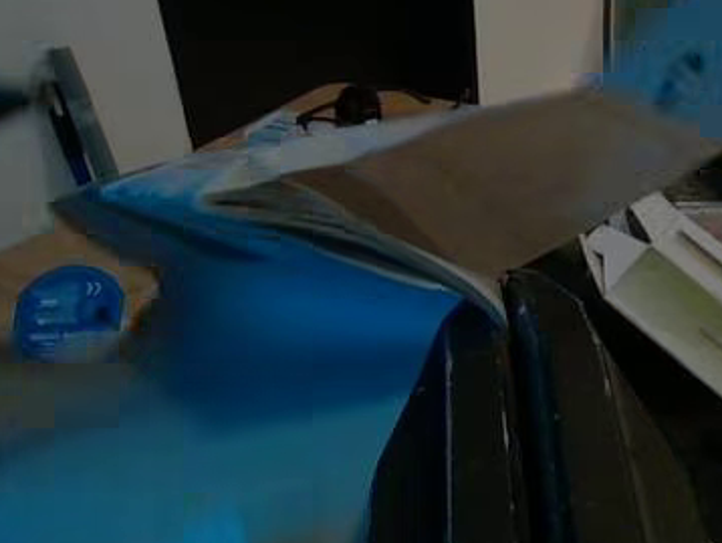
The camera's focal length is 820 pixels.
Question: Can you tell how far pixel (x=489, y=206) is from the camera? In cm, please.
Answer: approximately 11.5 centimetres

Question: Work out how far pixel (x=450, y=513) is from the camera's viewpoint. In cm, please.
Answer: approximately 6.9 centimetres

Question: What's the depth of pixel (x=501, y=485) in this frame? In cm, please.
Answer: approximately 7.1 centimetres

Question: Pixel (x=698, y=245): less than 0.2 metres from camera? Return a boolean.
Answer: false

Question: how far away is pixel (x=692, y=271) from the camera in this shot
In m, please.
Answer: approximately 0.369 metres

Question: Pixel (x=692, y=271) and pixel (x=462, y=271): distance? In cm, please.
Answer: approximately 30.4 centimetres

